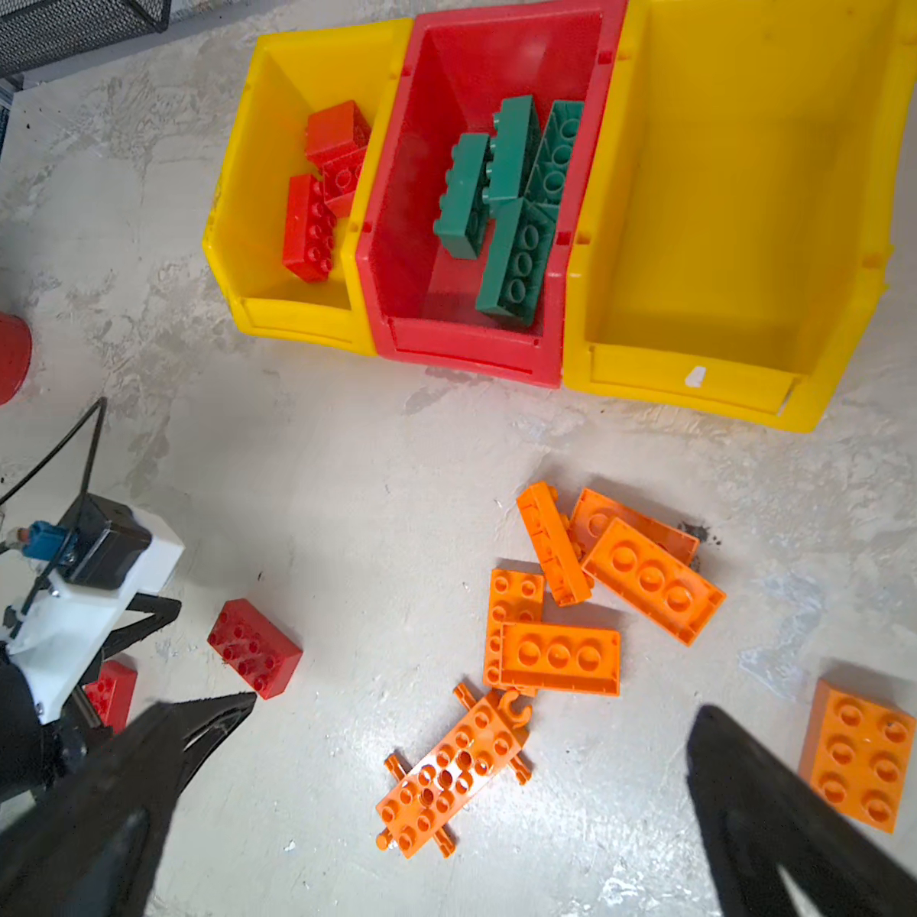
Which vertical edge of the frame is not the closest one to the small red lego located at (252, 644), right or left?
right
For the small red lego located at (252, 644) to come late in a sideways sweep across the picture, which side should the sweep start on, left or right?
right
